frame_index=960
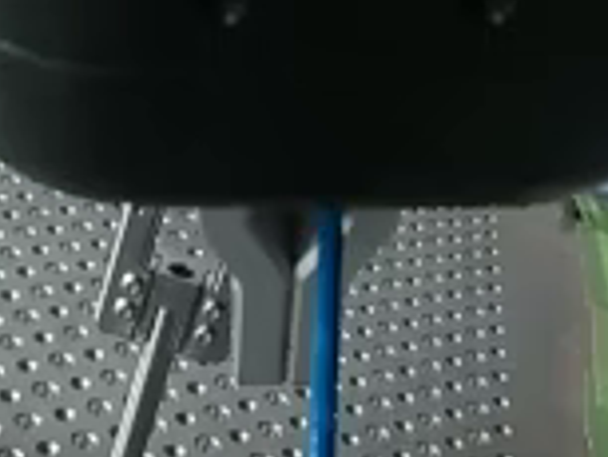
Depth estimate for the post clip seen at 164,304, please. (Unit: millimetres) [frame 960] 272
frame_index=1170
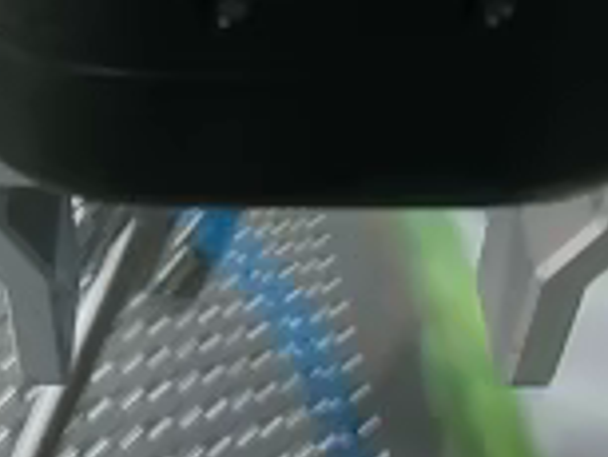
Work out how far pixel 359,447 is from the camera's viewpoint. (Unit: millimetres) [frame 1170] 410
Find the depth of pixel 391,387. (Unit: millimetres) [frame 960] 484
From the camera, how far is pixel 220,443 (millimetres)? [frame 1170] 373
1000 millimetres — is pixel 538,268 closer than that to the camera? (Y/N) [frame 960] Y
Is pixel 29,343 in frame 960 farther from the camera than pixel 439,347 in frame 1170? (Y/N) N
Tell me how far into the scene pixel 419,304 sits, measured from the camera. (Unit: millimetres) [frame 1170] 538
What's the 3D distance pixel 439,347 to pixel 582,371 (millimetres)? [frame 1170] 89
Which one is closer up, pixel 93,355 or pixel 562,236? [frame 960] pixel 93,355
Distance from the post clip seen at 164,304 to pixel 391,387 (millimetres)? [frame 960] 227
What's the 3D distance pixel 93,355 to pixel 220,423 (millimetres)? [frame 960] 56
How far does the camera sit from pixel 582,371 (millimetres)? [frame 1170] 558
